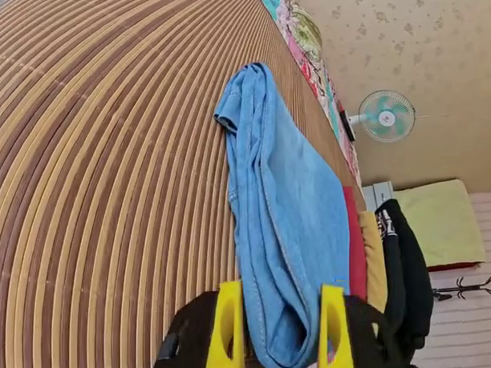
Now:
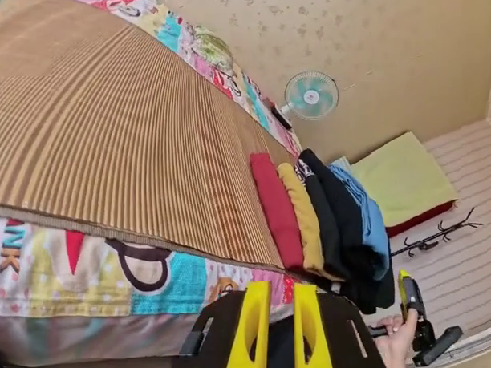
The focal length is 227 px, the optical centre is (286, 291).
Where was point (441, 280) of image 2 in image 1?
[441, 331]
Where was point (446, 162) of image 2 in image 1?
[483, 220]
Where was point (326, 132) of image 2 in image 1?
[382, 153]
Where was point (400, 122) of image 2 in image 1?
[455, 167]
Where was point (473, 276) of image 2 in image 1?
[473, 338]
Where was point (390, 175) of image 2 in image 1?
[428, 217]
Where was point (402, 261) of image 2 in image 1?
hidden
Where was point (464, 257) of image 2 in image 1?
[470, 318]
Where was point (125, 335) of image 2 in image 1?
out of view
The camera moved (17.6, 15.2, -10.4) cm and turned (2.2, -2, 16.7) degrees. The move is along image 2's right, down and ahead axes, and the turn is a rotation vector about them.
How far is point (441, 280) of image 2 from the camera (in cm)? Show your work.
In image 1: (441, 331)
Lens distortion: too large to triangulate
Depth: about 247.3 cm
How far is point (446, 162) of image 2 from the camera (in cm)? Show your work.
In image 1: (483, 220)
Lens distortion: too large to triangulate
Depth: about 237.5 cm
